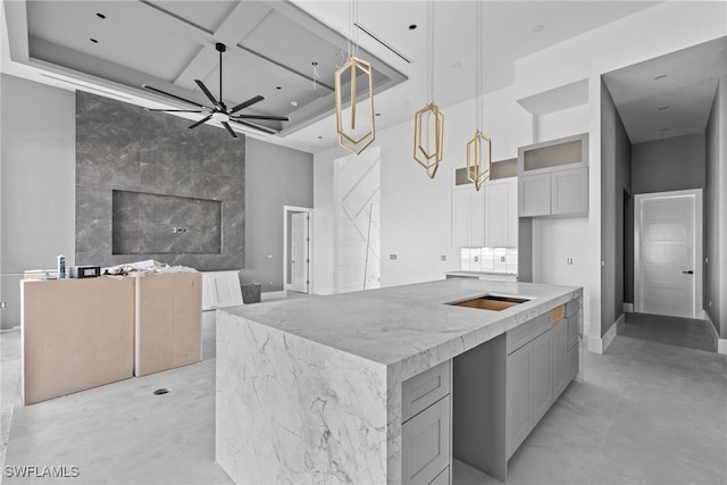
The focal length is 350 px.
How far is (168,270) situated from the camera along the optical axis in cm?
365

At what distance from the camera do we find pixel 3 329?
16.3 ft

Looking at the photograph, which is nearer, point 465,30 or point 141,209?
point 465,30

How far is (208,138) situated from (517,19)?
5.82 meters

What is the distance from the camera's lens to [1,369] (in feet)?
11.5

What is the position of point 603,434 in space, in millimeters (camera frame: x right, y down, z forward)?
(1572, 1256, 2277)

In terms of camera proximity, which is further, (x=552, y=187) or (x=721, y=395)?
(x=552, y=187)

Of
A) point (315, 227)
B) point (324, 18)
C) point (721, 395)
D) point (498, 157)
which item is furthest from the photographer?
point (315, 227)

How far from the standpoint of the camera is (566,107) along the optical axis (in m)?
4.88

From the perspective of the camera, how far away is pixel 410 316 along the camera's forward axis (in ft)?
5.97

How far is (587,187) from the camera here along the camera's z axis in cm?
421

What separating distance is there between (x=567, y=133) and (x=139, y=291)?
18.6 ft

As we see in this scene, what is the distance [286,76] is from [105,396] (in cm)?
479

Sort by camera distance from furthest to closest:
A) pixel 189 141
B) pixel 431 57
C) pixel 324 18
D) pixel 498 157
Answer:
pixel 189 141
pixel 498 157
pixel 431 57
pixel 324 18

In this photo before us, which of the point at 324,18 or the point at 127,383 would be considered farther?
the point at 324,18

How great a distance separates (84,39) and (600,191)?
6.84m

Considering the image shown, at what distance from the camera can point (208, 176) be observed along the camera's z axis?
7.07 meters

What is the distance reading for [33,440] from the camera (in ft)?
7.34

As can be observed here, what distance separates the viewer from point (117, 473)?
1903 millimetres

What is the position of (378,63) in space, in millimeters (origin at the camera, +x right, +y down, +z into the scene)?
(208, -2438, 4727)

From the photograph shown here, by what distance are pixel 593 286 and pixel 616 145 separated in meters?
2.27

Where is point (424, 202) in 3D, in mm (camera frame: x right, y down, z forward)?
(1128, -738, 6457)

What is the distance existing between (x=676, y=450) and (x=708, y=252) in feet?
15.7
